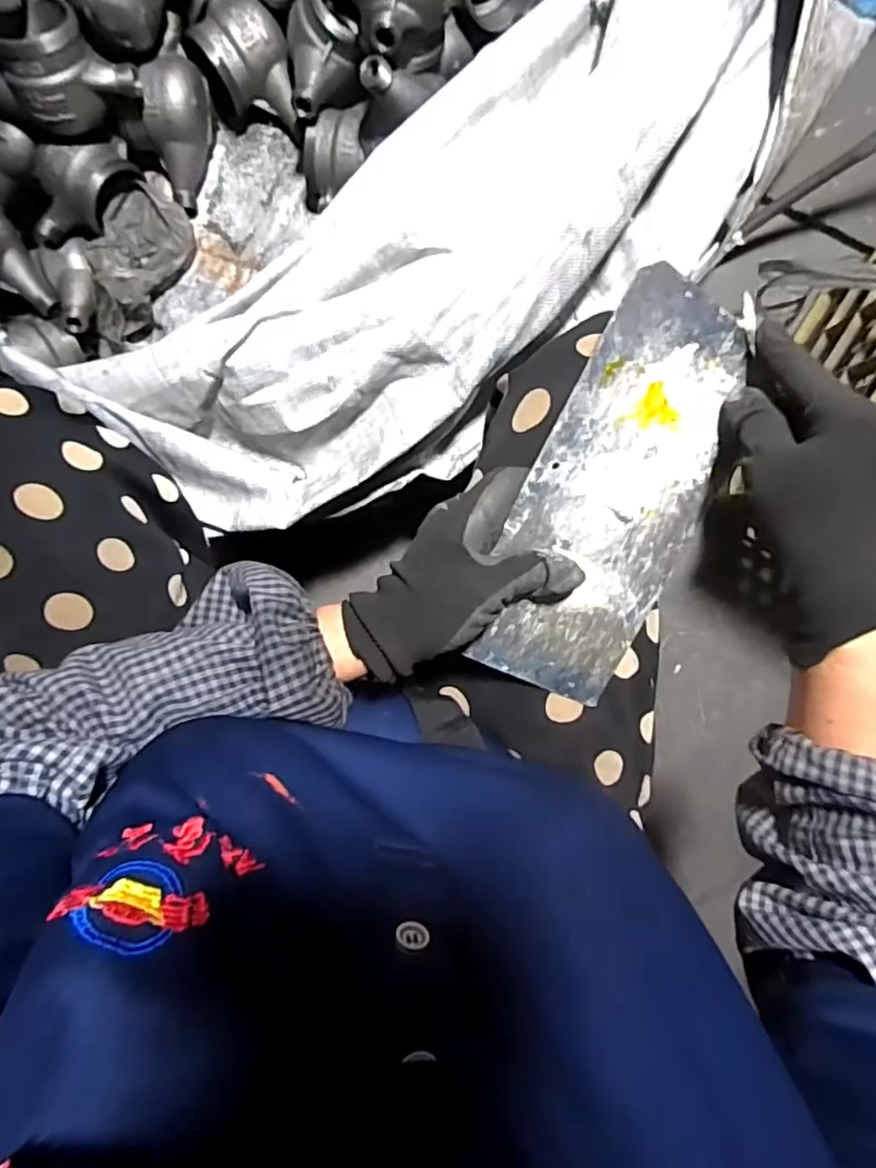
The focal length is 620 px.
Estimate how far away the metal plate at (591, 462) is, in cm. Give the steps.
Edge pixels: (712, 299), (513, 679)
True span ≈ 25.1 cm
Span in the image = √((712 − 513)² + (679 − 299)²) = 429 px
Distance from the camera = focal length × true span / span in the image = 620 × 25.1 / 429 = 36.3 cm
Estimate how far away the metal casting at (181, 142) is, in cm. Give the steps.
Edge pixels: (175, 51), (186, 211)
True span ≈ 16.5 cm
Span in the image = √((186 − 175)² + (211 − 51)²) = 160 px
Distance from the camera = focal length × true span / span in the image = 620 × 16.5 / 160 = 63.9 cm
